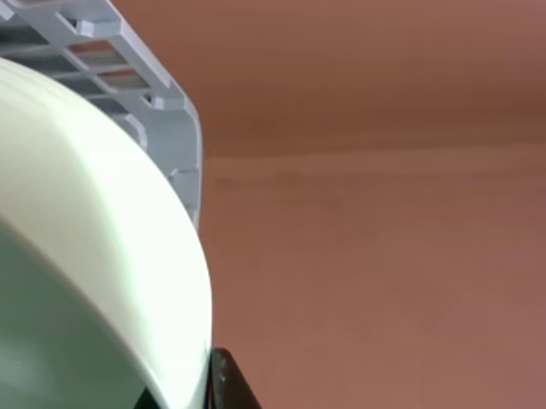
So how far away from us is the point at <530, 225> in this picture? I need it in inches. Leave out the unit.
21.9

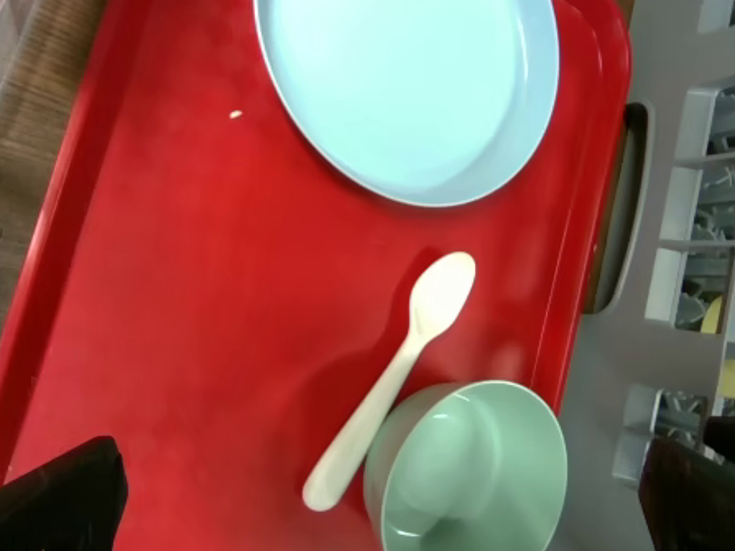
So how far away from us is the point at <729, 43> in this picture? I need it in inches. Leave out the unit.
12.2

